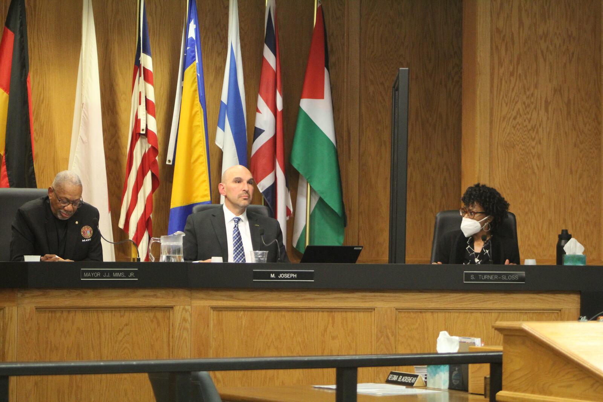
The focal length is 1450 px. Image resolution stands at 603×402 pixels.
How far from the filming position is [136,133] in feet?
33.2

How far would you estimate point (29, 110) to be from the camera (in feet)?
32.1

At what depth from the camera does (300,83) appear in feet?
36.3

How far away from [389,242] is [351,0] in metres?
4.32

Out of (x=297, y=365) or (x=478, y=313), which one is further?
(x=478, y=313)

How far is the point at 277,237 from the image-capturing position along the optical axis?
8.39 meters

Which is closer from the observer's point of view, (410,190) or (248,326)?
(248,326)

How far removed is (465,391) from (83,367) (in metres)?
2.17

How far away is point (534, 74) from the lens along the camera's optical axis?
34.2 ft

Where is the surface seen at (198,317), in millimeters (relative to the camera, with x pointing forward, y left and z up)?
(6308, 445, -505)

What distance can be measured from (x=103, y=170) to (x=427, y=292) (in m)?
4.02

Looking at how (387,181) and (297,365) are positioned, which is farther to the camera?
(387,181)

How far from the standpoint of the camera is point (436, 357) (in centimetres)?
271

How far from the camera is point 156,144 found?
1010 centimetres

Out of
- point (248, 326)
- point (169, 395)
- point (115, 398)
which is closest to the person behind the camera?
point (169, 395)

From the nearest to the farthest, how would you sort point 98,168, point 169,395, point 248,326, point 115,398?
1. point 169,395
2. point 115,398
3. point 248,326
4. point 98,168

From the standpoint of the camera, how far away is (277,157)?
1057 cm

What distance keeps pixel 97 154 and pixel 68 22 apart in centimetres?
112

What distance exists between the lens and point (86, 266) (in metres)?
6.16

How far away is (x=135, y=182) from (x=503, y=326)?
7270 mm

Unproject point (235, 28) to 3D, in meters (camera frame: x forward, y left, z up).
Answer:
(10.50, 0.47, 1.25)

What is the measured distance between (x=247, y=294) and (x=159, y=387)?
3.93 metres

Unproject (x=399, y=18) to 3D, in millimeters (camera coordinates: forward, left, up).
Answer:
(11305, -763, 1421)
